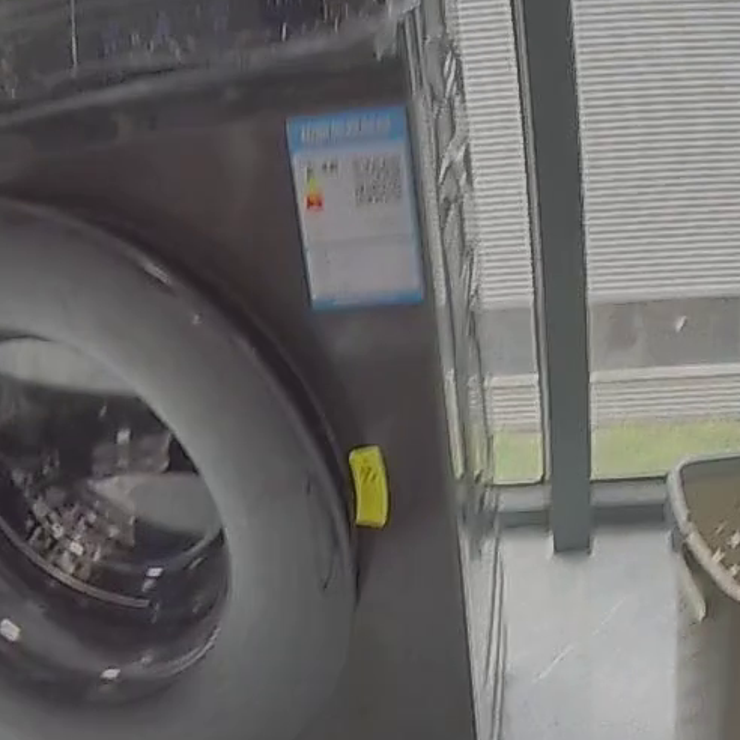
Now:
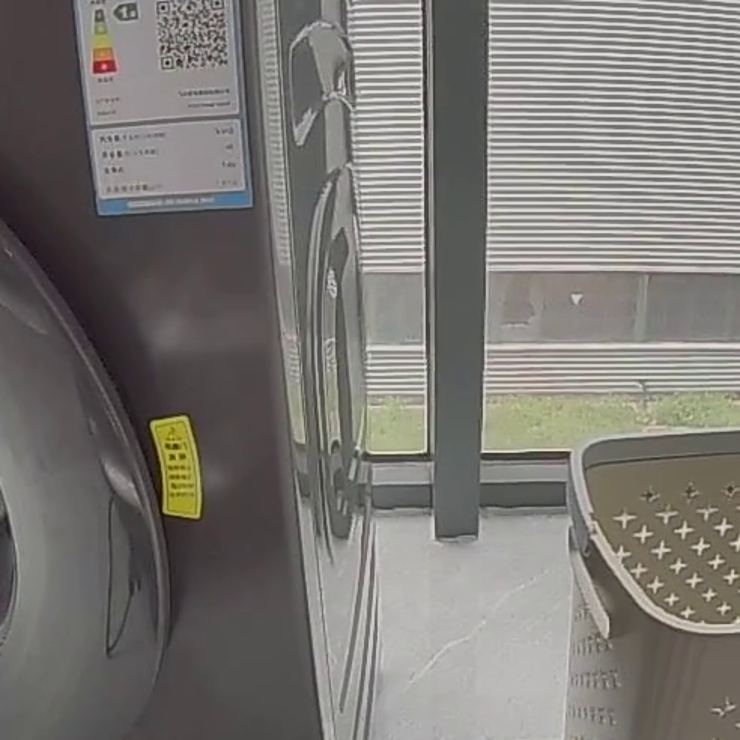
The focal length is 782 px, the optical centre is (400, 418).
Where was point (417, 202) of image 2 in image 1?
[522, 239]
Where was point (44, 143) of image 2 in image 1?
[268, 261]
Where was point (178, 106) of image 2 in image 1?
[369, 230]
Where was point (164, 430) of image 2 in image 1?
[360, 466]
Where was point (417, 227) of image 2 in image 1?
[523, 263]
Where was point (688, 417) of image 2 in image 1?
out of view
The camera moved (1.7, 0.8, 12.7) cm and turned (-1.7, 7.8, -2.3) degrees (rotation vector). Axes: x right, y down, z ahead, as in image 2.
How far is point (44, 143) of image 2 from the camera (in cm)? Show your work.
Same point in image 1: (268, 261)
Lens distortion: too large to triangulate
Depth ≈ 29.7 cm
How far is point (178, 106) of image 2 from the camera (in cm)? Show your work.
Same point in image 1: (369, 230)
Lens distortion: too large to triangulate
Depth ≈ 28.9 cm
